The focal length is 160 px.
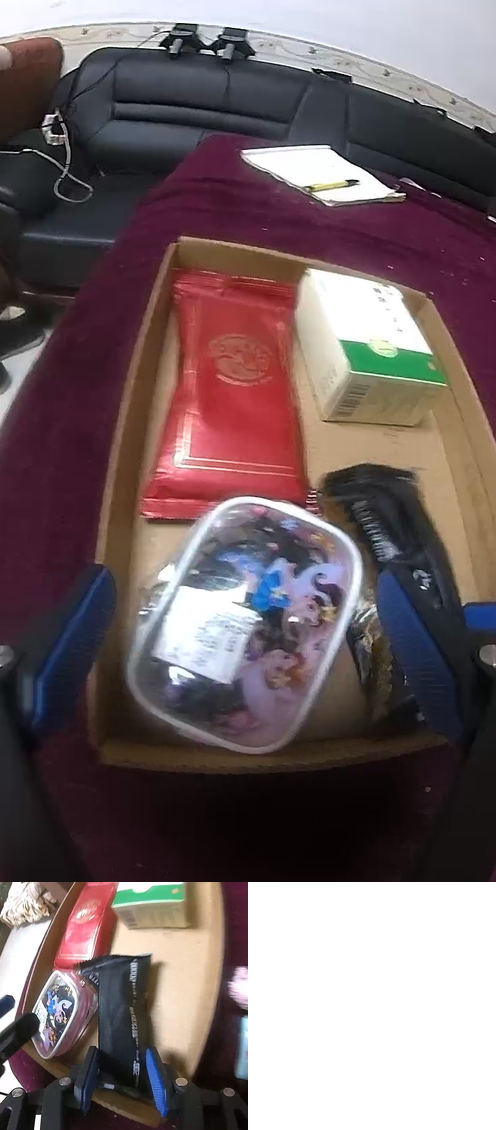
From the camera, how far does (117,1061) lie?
4.64 inches

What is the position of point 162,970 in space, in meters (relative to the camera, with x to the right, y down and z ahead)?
(0.036, -0.033, 0.147)

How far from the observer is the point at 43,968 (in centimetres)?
19.5

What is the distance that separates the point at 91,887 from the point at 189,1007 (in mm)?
209

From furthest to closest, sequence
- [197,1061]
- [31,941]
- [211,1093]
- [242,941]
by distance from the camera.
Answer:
[31,941], [242,941], [197,1061], [211,1093]

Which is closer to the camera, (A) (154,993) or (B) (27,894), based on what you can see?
(A) (154,993)

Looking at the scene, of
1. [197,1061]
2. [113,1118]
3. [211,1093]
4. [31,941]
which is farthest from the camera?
[31,941]

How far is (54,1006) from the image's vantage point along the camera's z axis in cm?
15.0

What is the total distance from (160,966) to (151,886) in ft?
0.26

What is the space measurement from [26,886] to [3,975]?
1.31 m

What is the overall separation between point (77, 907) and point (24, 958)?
1897 millimetres

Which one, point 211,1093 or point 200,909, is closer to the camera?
point 211,1093

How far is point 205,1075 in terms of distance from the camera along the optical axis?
12.0cm

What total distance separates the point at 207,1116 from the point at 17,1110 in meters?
0.09

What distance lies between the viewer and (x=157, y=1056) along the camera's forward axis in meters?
0.10

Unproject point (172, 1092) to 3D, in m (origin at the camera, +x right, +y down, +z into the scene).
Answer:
(0.025, 0.044, 0.071)

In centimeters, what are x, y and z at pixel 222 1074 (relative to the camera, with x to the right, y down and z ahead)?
(8.8, 6.0, 11.4)

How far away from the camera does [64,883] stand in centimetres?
91.0

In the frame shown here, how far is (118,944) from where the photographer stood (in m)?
0.17

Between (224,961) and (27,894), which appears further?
(27,894)

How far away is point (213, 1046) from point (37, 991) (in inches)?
8.43

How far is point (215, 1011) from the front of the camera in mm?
126

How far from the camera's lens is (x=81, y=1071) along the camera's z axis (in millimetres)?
85
